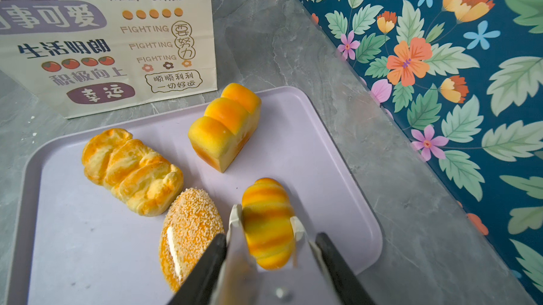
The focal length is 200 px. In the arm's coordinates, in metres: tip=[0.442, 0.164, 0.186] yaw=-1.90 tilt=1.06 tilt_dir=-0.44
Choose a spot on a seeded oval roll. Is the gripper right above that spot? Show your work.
Seeded oval roll: at (188, 231)
Going straight down, the gripper lands at: (236, 260)
Gap right in the picture ≈ -0.051 m
Gap up in the picture ≈ 0.019 m
Picture right, in the arm's axes = (cos(yaw), sin(yaw)) = (cos(-1.90), sin(-1.90)) = (-0.323, -0.946)
Picture up, in the arm's axes = (-sin(yaw), cos(yaw)) = (0.946, -0.323)
Move = gap right · picture right + gap up · picture up = -0.051 · (-0.323, -0.946) + 0.019 · (0.946, -0.323) = (0.034, 0.042) m
Goal = tip + move = (0.442, 0.164) + (0.034, 0.042) = (0.476, 0.206) m
Length of the move = √(0.034² + 0.042²) = 0.054 m
Lined up (within 0.02 m)? 0.054 ≥ 0.02, so no
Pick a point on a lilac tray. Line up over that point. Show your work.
Lilac tray: at (77, 250)
Going straight down, the gripper lands at: (236, 260)
Gap right in the picture ≈ -0.168 m
Gap up in the picture ≈ 0.005 m
Picture right, in the arm's axes = (cos(yaw), sin(yaw)) = (cos(-1.90), sin(-1.90)) = (-0.323, -0.946)
Picture up, in the arm's axes = (-sin(yaw), cos(yaw)) = (0.946, -0.323)
Move = gap right · picture right + gap up · picture up = -0.168 · (-0.323, -0.946) + 0.005 · (0.946, -0.323) = (0.059, 0.157) m
Goal = tip + move = (0.442, 0.164) + (0.059, 0.157) = (0.501, 0.321) m
Length of the move = √(0.059² + 0.157²) = 0.168 m
Already lined up (within 0.02 m)? 0.168 ≥ 0.02, so no
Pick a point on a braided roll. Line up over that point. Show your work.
Braided roll: at (130, 169)
Going straight down, the gripper lands at: (236, 260)
Gap right in the picture ≈ -0.126 m
Gap up in the picture ≈ 0.075 m
Picture right, in the arm's axes = (cos(yaw), sin(yaw)) = (cos(-1.90), sin(-1.90)) = (-0.323, -0.946)
Picture up, in the arm's axes = (-sin(yaw), cos(yaw)) = (0.946, -0.323)
Move = gap right · picture right + gap up · picture up = -0.126 · (-0.323, -0.946) + 0.075 · (0.946, -0.323) = (0.112, 0.095) m
Goal = tip + move = (0.442, 0.164) + (0.112, 0.095) = (0.554, 0.259) m
Length of the move = √(0.112² + 0.095²) = 0.147 m
Already lined up (within 0.02 m)? 0.147 ≥ 0.02, so no
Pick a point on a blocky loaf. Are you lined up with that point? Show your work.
Blocky loaf: at (223, 128)
Going straight down, the gripper lands at: (236, 260)
Gap right in the picture ≈ -0.032 m
Gap up in the picture ≈ 0.117 m
Picture right, in the arm's axes = (cos(yaw), sin(yaw)) = (cos(-1.90), sin(-1.90)) = (-0.323, -0.946)
Picture up, in the arm's axes = (-sin(yaw), cos(yaw)) = (0.946, -0.323)
Move = gap right · picture right + gap up · picture up = -0.032 · (-0.323, -0.946) + 0.117 · (0.946, -0.323) = (0.121, -0.008) m
Goal = tip + move = (0.442, 0.164) + (0.121, -0.008) = (0.563, 0.156) m
Length of the move = √(0.121² + (-0.008)²) = 0.121 m
Lined up (within 0.02 m)? 0.121 ≥ 0.02, so no
